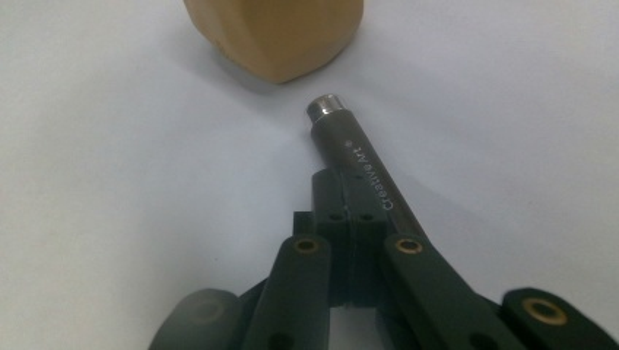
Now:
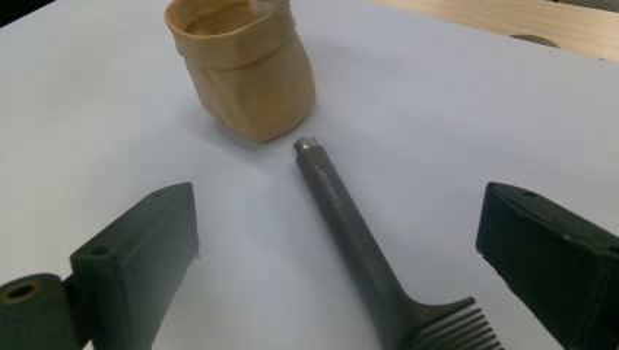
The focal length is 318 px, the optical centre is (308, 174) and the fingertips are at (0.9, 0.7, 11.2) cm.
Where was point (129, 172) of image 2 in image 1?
[93, 119]
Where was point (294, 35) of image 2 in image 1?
out of view
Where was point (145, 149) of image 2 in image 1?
[116, 86]
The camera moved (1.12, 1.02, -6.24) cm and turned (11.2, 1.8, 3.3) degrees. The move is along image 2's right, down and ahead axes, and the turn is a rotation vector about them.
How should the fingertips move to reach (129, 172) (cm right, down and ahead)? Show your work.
In image 1: (93, 119)
Lens distortion: small
Without the rotation = (93, 119) rotated by (-11.2, -1.8, -3.3) degrees = (79, 194)
Disparity in x = 79 - 129 = -50 px
Pixels from centre = 79 - 308 = -229 px
Depth = (focal length * move right - pixels from centre * move ahead) / disparity = (318 * 1.12 - (-229) * (-6.24)) / (-50) = (356.16 - 1428.96) / (-50) = -1072.8 / (-50) = 21.5 cm
Right of the camera: about -12.3 cm
Down from the camera: about -0.1 cm
Offset = (right, down, depth) - fingertips = (-12.3, -0.1, 21.5) - (0.9, 0.7, 11.2) = (-13.2, -0.8, 10.3) cm
Between the fingers? no
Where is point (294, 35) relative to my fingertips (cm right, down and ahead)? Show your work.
In image 1: out of view, so can't triangulate
Estimated depth: about 18.3 cm
Right of the camera = (x - centre x) * depth / focal length = (294 - 308) * 18.3 / 318 = -0.8 cm
Down from the camera = (y - centre y) * depth / focal length = (35 - 174) * 18.3 / 318 = -8.0 cm
Offset = (right, down, depth) - fingertips = (-0.8, -8.0, 18.3) - (0.9, 0.7, 11.2) = (-1.7, -8.7, 7.1) cm
Between the fingers? no
